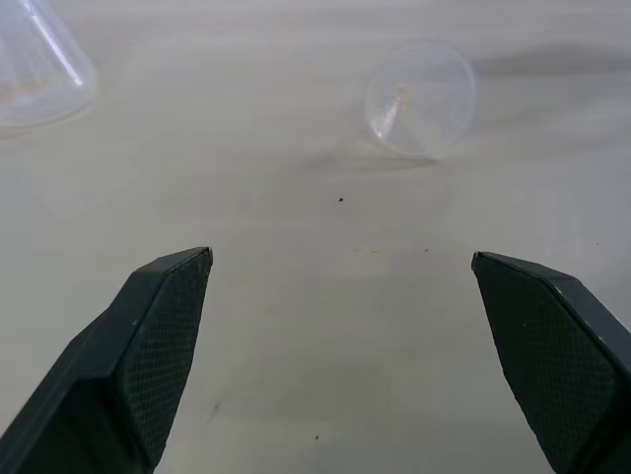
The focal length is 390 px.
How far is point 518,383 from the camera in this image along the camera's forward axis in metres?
0.080

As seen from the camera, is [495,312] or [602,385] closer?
[602,385]

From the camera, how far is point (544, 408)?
0.071 m

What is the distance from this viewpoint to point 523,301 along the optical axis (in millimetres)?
79

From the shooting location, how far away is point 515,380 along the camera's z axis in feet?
0.268

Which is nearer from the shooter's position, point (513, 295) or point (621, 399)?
point (621, 399)

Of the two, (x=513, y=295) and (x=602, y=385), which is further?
(x=513, y=295)

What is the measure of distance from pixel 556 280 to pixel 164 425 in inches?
3.07

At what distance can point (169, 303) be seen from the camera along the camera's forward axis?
0.237 ft

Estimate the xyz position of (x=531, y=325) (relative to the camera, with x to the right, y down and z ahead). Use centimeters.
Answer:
(4.3, 1.7, 7.6)

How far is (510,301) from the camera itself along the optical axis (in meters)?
0.084

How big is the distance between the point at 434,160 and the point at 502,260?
0.121m

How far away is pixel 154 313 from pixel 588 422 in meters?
0.073

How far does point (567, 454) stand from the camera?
65 millimetres

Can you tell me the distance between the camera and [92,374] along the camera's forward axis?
5.5 centimetres

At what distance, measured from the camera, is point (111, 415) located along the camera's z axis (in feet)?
0.189

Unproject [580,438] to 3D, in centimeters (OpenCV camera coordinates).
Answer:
(4.4, 3.3, 6.3)

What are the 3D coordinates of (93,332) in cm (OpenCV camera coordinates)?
(-3.5, 1.5, 6.1)
